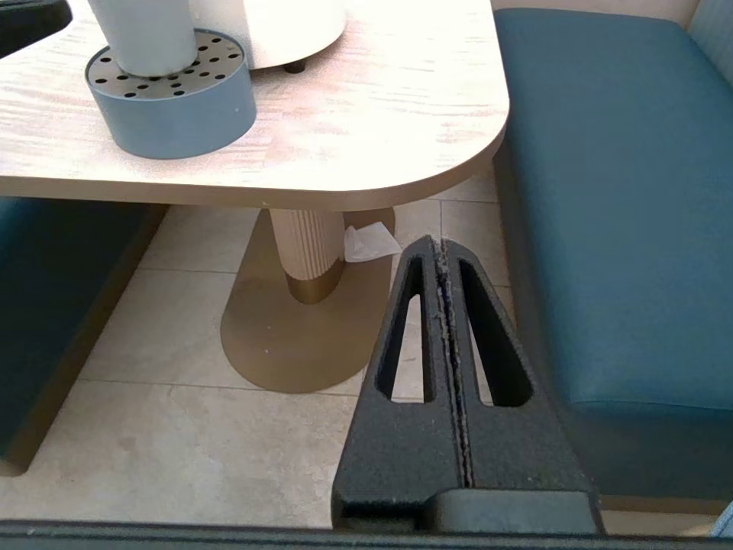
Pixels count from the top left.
Q1. What's the spatial distance between the blue seat near (665, 191) and the spot at (153, 268)?
A1. 112.6 centimetres

Q2. Straight-line distance, the spot at (121, 336) to the spot at (573, 421)?
A2. 95.8 centimetres

Q3. The spot at (121, 336) is how far from the camera?
A3. 112.7 centimetres

Q4. Is the spot at (573, 421) more remote from the camera than the blue seat near (665, 191)? (yes/no)
A4. no

Q5. In this picture, how far from the camera is the spot at (527, 267)?
A5. 79.5 centimetres

Q6. please estimate depth for the spot at (606, 173)
A6. 79.8 centimetres

